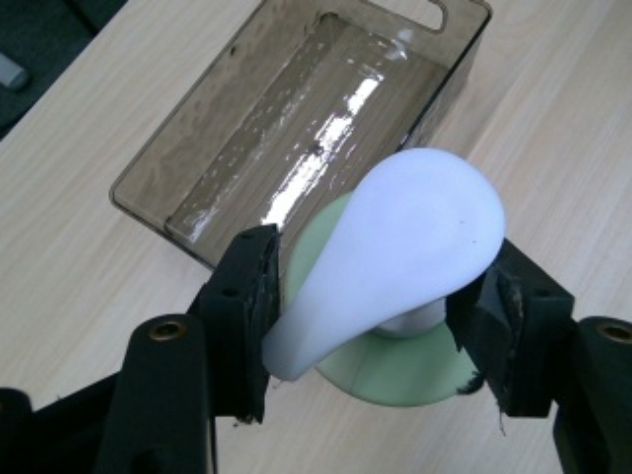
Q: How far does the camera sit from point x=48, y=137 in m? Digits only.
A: 0.409
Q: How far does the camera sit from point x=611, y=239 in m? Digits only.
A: 0.316
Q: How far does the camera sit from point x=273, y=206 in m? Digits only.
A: 0.358
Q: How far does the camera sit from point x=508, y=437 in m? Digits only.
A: 0.290
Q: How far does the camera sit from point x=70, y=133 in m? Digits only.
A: 0.407
